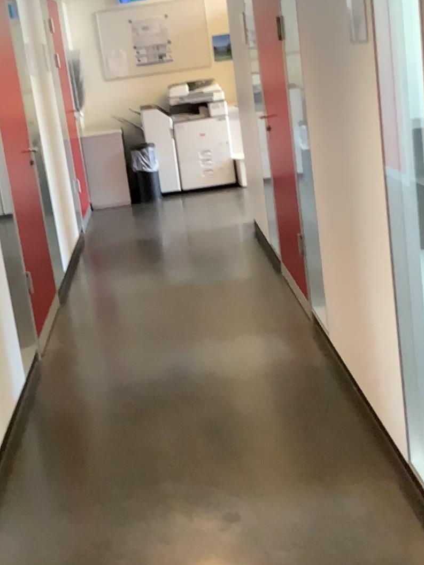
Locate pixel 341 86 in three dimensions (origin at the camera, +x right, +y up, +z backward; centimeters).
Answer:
(47, 71, -307)

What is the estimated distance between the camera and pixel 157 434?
11.7ft

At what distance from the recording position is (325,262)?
385 centimetres

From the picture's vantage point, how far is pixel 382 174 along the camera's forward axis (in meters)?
2.74

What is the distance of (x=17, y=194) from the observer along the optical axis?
452 cm

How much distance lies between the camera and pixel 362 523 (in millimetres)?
2788

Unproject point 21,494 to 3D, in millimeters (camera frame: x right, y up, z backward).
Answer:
(-716, -796, -3193)

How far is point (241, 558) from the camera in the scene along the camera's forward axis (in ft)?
8.79

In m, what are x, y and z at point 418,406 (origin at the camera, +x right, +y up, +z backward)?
(0.64, -0.38, -2.72)

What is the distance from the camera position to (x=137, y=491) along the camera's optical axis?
3.15 meters

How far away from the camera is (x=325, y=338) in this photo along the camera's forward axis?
13.9 feet

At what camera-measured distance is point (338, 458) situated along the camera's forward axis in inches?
126
